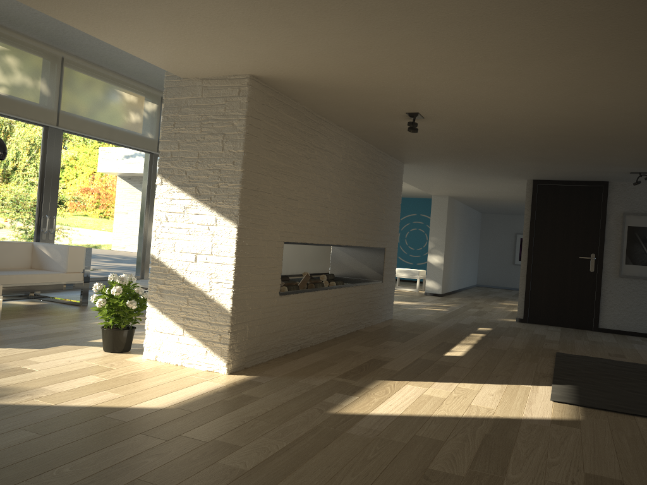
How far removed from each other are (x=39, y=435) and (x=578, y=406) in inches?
119

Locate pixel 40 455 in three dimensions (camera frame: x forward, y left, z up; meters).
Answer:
(2.18, 1.10, -0.85)

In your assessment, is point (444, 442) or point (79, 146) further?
point (79, 146)

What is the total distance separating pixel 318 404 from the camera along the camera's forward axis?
3121mm

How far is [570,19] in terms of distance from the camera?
244 cm

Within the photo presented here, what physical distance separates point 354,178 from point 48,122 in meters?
4.06

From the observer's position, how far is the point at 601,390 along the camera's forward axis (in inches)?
154

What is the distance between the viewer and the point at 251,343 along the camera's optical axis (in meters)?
3.88

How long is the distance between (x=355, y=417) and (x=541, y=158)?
410cm

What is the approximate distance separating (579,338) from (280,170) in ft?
14.3

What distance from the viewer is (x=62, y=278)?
5.84m

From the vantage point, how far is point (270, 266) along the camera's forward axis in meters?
4.05

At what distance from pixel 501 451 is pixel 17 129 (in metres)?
6.42

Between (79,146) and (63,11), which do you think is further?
(79,146)

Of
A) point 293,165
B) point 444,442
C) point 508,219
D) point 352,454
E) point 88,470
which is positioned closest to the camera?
point 88,470

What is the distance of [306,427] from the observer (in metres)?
2.73

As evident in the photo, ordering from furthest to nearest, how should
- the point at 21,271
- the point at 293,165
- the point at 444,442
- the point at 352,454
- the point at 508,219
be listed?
the point at 508,219 > the point at 21,271 > the point at 293,165 > the point at 444,442 > the point at 352,454

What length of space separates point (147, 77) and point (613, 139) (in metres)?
6.14

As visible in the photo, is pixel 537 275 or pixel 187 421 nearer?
pixel 187 421

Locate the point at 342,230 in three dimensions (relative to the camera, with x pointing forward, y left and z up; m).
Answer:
(5.29, -0.18, 0.04)

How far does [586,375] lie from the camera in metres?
4.39

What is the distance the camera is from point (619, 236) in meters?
7.19

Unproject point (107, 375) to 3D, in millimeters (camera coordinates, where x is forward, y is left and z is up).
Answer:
(3392, 1310, -849)
